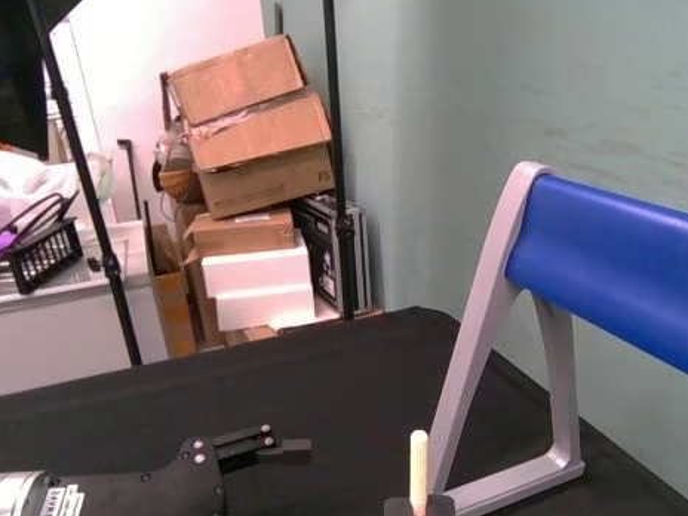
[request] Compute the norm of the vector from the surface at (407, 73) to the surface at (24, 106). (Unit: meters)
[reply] Around 0.775 meters.
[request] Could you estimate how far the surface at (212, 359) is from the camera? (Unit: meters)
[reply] I'd estimate 0.709 meters.
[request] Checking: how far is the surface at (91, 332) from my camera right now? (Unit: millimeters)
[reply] Approximately 1172 millimeters.
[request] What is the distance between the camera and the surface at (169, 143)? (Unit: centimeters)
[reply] The depth is 196.3 centimeters.
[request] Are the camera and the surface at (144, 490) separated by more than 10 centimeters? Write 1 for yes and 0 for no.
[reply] 1
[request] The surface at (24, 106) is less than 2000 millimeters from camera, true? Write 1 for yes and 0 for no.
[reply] 1
